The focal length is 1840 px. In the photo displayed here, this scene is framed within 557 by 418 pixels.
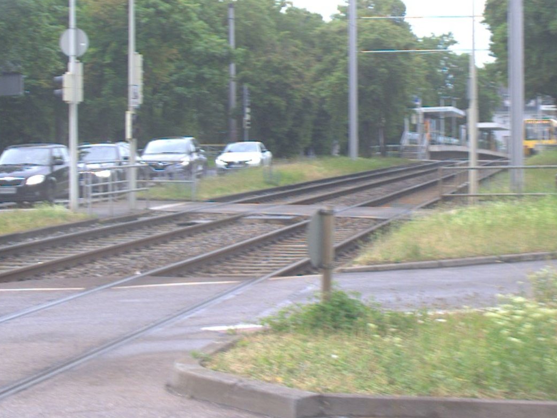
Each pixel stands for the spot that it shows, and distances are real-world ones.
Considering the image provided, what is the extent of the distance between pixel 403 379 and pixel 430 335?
265cm

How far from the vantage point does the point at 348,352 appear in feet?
39.1

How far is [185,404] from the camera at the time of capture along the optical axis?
418 inches

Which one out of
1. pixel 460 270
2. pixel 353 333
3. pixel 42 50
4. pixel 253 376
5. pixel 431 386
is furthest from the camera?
pixel 42 50

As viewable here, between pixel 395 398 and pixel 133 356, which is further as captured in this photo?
pixel 133 356

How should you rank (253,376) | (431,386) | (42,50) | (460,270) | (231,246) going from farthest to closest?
1. (42,50)
2. (231,246)
3. (460,270)
4. (253,376)
5. (431,386)

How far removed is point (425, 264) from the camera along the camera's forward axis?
849 inches

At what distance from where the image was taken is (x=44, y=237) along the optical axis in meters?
30.4

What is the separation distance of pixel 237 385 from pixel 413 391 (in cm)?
109

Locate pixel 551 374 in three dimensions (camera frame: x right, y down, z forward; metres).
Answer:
(1.46, 0.88, 9.92)

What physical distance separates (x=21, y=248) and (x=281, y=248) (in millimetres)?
4081

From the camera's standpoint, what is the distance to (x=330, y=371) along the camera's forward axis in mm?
11028

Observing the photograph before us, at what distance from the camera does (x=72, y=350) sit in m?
14.0

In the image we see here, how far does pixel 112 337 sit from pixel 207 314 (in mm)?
2331

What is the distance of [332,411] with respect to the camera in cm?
961

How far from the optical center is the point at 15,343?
47.3ft

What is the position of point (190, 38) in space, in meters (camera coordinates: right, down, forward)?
(-3.68, -7.01, 75.98)

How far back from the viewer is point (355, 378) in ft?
35.3

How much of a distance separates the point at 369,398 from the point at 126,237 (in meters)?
22.7

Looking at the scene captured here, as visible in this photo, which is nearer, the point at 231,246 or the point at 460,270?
the point at 460,270

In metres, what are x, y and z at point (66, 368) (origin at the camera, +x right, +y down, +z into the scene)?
(-1.51, 1.13, 13.08)

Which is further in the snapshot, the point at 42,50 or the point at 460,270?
the point at 42,50

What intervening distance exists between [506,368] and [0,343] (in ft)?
18.4
